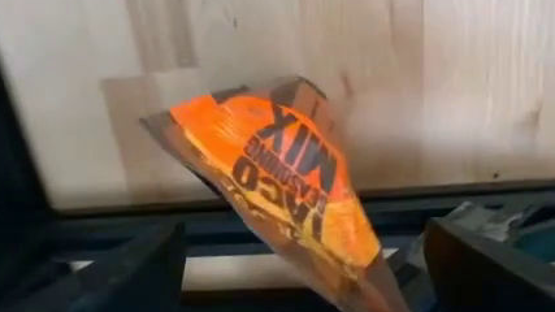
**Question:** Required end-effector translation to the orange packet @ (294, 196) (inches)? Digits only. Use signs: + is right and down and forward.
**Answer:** -0.2, -0.2, +0.4

